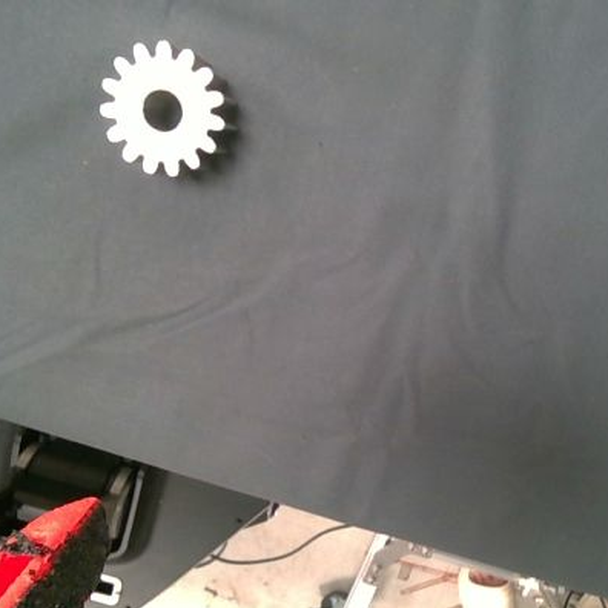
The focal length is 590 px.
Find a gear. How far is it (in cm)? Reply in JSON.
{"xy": [163, 103], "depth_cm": 25.3}
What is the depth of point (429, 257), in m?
0.29
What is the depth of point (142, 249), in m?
0.28
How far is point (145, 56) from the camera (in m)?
0.24
